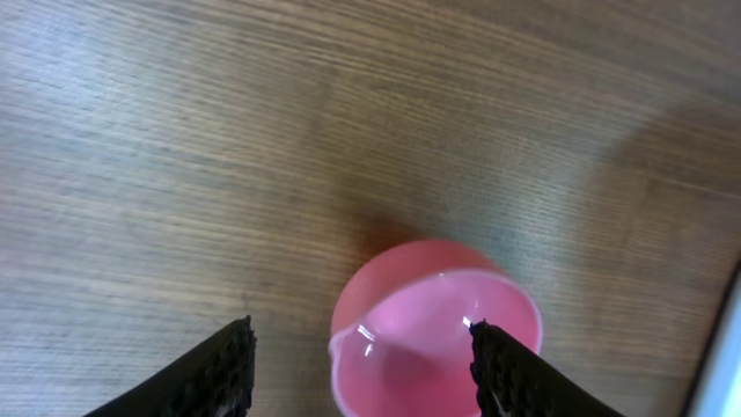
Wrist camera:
The approach-axis offset between the TCP and the scoop located at column 434, row 341 is 4.4 cm.
The left/right displacement of the scoop located at column 434, row 341 relative to the tool tip is 2.7 cm right.
